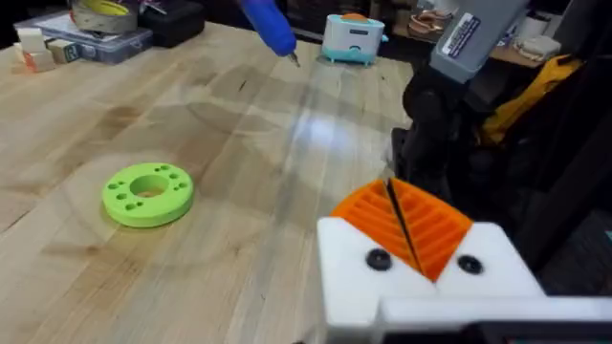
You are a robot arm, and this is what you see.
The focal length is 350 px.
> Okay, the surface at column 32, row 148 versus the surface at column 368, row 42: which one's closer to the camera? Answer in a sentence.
Of the surface at column 32, row 148 and the surface at column 368, row 42, the one in front from the camera's view is the surface at column 32, row 148.
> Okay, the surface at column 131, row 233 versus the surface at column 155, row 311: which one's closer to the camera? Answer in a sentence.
Of the surface at column 155, row 311 and the surface at column 131, row 233, the one nearer the lens is the surface at column 155, row 311.
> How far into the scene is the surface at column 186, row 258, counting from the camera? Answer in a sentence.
The distance between the lens and the surface at column 186, row 258 is 0.327 m.
